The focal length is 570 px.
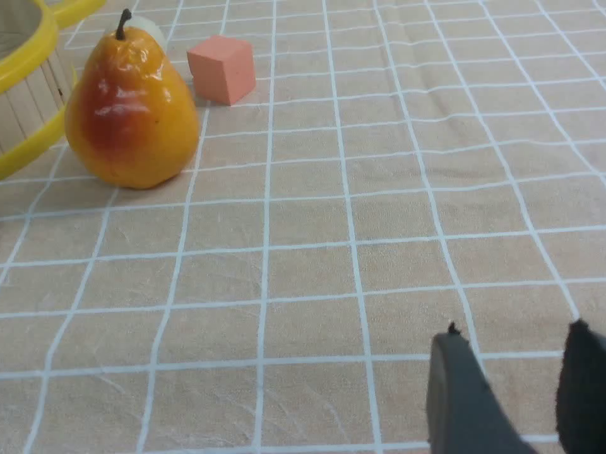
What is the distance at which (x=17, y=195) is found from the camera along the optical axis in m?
0.389

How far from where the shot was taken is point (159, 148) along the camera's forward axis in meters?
0.349

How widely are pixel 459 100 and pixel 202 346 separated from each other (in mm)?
274

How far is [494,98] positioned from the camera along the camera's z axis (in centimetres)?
43.1

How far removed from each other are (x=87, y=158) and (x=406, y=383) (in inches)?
8.97

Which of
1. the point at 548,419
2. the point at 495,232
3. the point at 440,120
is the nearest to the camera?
the point at 548,419

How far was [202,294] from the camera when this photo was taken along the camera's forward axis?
1.006 feet

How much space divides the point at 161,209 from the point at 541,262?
0.744 feet

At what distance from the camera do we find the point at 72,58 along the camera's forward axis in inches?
22.03

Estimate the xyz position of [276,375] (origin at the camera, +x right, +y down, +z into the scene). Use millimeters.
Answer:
(-12, 69, 265)

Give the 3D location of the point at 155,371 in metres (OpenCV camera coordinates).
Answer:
(-0.070, 0.069, 0.271)

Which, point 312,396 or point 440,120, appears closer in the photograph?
point 312,396

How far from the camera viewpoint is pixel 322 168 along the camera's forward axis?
0.384m

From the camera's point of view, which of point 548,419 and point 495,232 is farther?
point 495,232

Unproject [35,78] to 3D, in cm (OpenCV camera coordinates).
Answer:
(-18.9, -10.5, 40.5)

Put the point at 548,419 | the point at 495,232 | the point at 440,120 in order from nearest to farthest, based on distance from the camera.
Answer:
the point at 548,419 → the point at 495,232 → the point at 440,120

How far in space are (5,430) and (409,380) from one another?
0.183 meters

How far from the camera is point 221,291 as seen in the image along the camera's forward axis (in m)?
0.307

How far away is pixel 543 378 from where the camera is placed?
25.4cm

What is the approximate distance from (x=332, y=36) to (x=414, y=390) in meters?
0.379

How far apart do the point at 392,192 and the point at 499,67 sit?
7.10 inches

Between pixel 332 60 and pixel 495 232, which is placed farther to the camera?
pixel 332 60

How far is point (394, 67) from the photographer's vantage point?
482 mm
